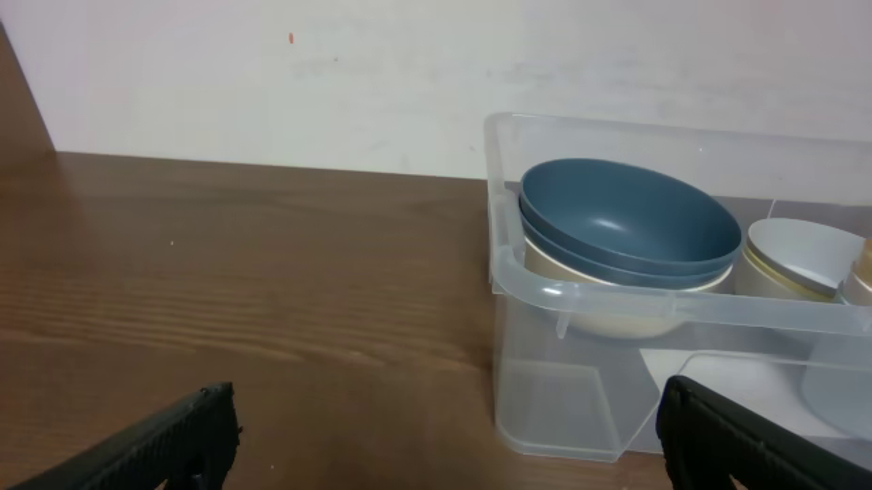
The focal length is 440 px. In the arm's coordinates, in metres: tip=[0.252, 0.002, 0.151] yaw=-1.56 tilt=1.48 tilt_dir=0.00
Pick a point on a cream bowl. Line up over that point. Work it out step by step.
Cream bowl: at (615, 313)
Where the gripper would land: below the picture
Error right in the picture ≈ 0.076 m
Error up in the picture ≈ 0.077 m
Picture right, in the arm's axes = (cos(yaw), sin(yaw)) = (cos(-1.56), sin(-1.56)) = (0.011, -1.000)
Picture up, in the arm's axes = (-sin(yaw), cos(yaw)) = (1.000, 0.011)
Move = error right × picture right + error up × picture up = 0.076 × (0.011, -1.000) + 0.077 × (1.000, 0.011) = (0.078, -0.075) m
Goal = tip + move = (0.252, 0.002) + (0.078, -0.075) = (0.330, -0.073) m
Length of the move = √(0.078² + (-0.075)²) = 0.108 m
Lined up to begin with (within 0.02 m)? 0.108 ≥ 0.02, so no
